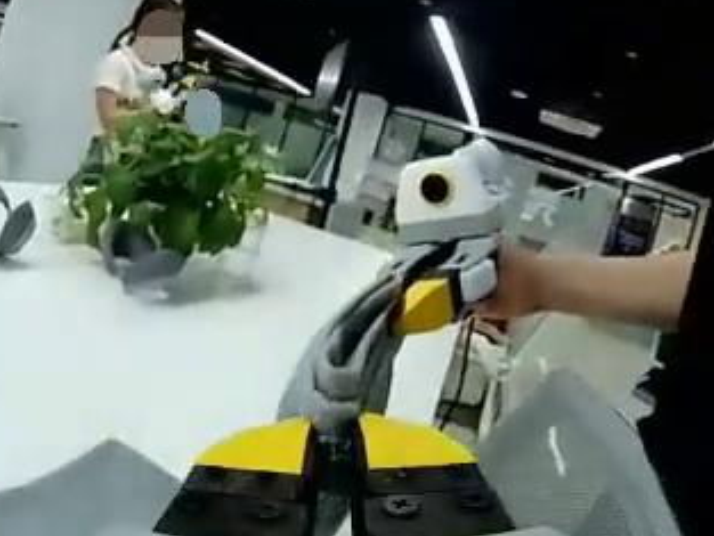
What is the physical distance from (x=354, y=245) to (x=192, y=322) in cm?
121.3

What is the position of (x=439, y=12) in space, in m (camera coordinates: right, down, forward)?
(0.768, -2.314, 3.929)

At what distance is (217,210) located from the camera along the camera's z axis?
0.828 metres

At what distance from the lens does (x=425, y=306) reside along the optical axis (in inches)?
10.47

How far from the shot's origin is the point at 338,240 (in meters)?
1.856

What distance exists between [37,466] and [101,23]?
11.875 ft

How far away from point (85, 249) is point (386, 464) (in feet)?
2.991

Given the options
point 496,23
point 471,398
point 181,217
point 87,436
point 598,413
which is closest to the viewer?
point 598,413

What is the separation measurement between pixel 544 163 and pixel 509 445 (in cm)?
627.2

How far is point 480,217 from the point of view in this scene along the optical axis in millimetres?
342

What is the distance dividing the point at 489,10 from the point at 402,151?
2907 mm

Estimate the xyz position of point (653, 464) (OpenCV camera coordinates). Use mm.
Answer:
(176, 125, 234)

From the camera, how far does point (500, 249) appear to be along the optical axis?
0.371 meters

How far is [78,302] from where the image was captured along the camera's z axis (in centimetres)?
61.3

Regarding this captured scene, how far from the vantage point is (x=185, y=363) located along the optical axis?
571mm

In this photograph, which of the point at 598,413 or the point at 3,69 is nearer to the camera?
the point at 598,413

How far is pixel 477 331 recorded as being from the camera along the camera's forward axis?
121.0 centimetres

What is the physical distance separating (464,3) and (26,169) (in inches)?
149.22

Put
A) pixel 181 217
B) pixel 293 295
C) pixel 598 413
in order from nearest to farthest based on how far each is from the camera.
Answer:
pixel 598 413, pixel 181 217, pixel 293 295

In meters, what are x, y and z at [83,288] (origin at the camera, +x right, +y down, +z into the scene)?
(-0.421, 0.044, 0.662)

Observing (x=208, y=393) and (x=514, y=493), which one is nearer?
(x=514, y=493)

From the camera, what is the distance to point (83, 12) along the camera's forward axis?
106.39 inches

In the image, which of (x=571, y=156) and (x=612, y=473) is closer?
(x=612, y=473)
